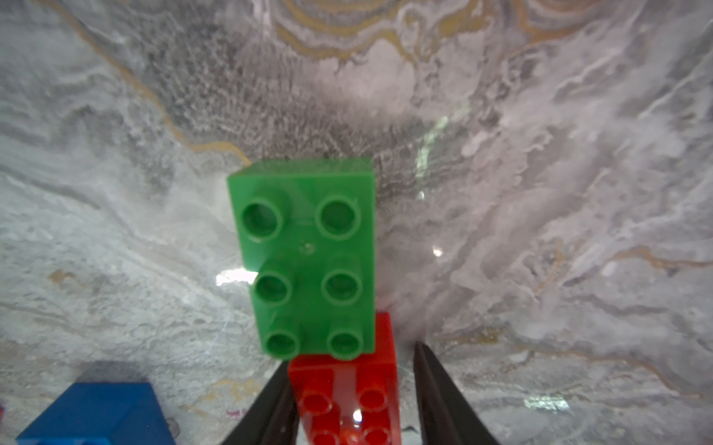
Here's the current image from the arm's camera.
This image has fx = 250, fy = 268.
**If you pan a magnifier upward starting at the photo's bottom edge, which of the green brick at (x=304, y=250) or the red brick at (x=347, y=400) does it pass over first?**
the red brick

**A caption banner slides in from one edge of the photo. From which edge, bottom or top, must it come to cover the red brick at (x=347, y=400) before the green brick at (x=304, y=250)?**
bottom

